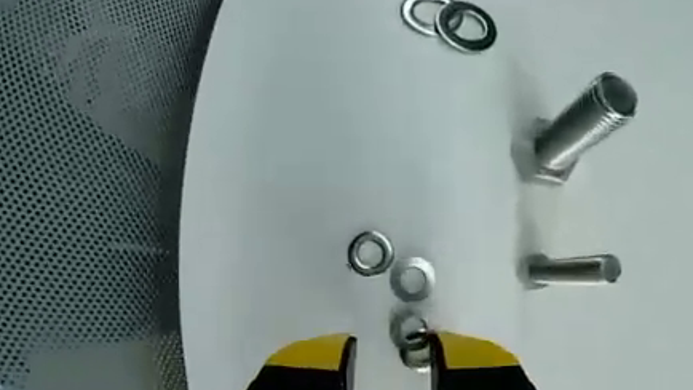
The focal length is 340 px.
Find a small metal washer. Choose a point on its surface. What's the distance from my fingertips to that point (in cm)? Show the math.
Where the fingertips would meet: at (399, 326), depth ≈ 12.8 cm
Small metal washer: at (371, 235), depth ≈ 15.0 cm
Ahead = object depth - fingertip depth = 15.0 - 12.8 = 2.2 cm
Right of the fingertips ≈ -1.2 cm
Down from the fingertips ≈ -3.4 cm
Distance = sqrt(ahead^2 + right^2 + down^2) = sqrt(2.2^2 + (-1.2)^2 + (-3.4)^2) = 4.2 cm
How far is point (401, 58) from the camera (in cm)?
17.2
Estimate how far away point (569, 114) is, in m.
0.111
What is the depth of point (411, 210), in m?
0.152
